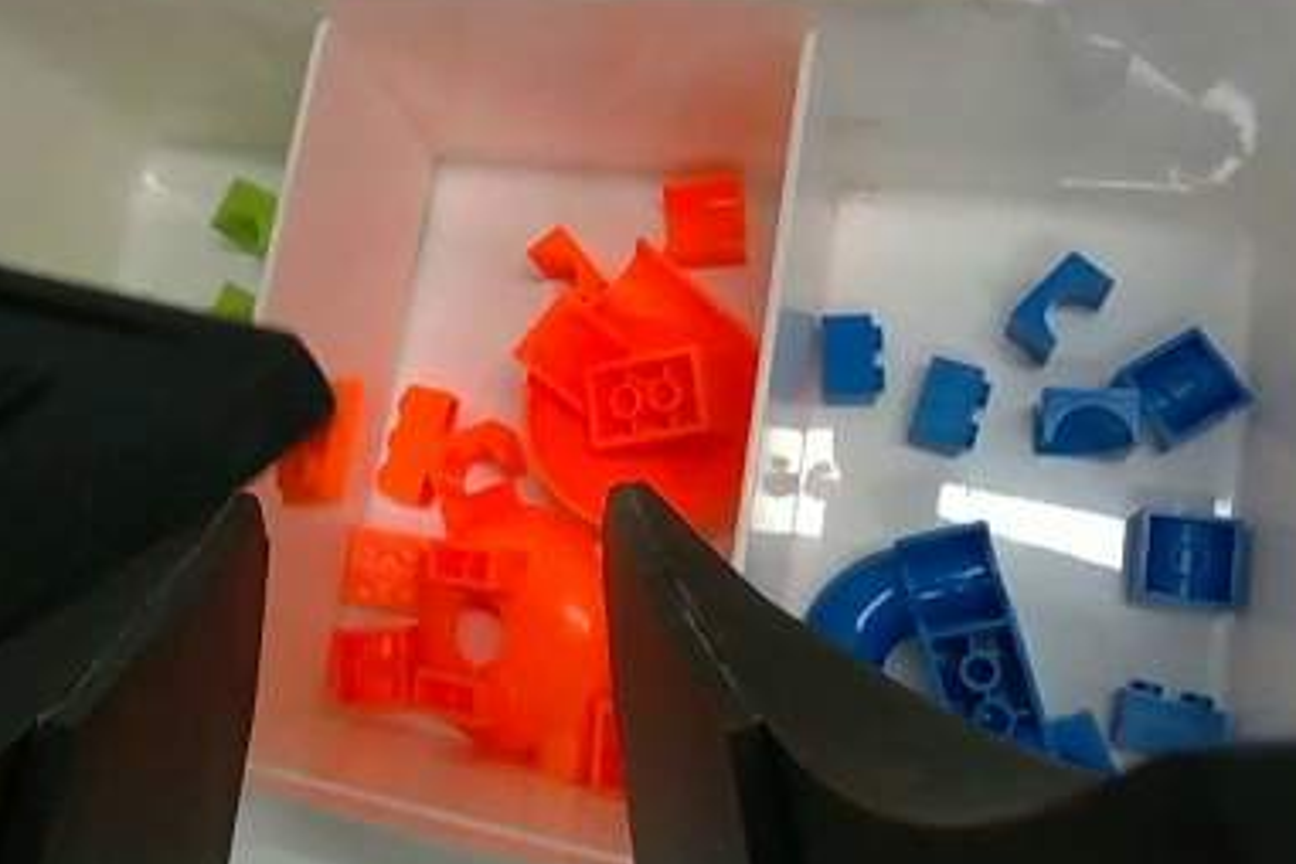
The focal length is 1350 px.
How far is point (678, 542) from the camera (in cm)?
12.1
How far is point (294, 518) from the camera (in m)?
0.249
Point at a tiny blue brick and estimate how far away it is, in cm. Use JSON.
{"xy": [1080, 420], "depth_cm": 23.2}
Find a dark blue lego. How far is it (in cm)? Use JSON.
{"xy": [1178, 556], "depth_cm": 22.8}
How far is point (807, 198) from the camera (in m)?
0.224
